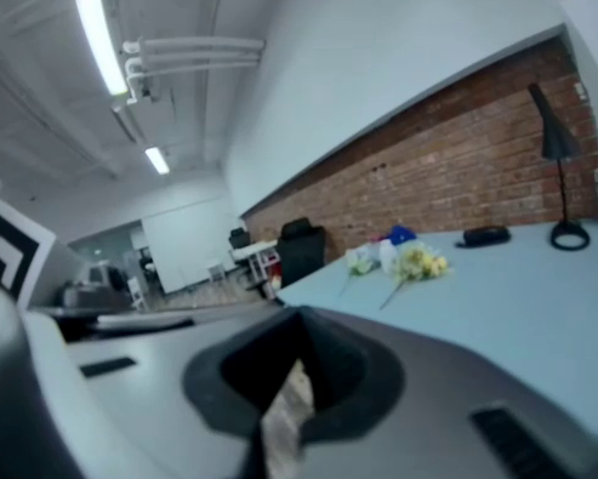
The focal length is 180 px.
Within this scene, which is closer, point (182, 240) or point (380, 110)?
point (380, 110)

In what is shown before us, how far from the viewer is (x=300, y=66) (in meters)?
0.995

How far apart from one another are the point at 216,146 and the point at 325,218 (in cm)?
353.8

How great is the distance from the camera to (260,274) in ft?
10.270

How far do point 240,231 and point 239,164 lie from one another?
1557 millimetres

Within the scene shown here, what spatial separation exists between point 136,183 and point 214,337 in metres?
5.586

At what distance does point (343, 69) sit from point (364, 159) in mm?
569

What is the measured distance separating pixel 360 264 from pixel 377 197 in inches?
22.98

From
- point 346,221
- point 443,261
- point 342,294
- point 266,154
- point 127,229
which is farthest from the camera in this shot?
point 127,229

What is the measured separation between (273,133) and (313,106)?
0.724m

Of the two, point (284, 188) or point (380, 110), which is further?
point (284, 188)

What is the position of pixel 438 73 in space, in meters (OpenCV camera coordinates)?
(0.560, -0.632, 0.431)

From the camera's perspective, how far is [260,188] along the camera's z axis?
2.501 meters

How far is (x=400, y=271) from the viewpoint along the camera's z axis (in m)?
0.573

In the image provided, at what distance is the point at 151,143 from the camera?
2.261 metres

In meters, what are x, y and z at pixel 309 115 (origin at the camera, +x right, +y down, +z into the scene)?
(0.083, -0.903, 1.148)

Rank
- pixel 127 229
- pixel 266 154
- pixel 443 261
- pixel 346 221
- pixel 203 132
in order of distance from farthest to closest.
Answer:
pixel 127 229
pixel 203 132
pixel 266 154
pixel 346 221
pixel 443 261

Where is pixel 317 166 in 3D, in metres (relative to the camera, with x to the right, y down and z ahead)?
(0.162, -0.639, 1.511)

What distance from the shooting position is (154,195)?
3.812 meters

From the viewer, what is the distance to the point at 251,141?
2.222m

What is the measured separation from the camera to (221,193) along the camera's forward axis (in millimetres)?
4465

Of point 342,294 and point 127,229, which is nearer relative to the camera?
point 342,294

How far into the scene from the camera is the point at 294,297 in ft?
2.510
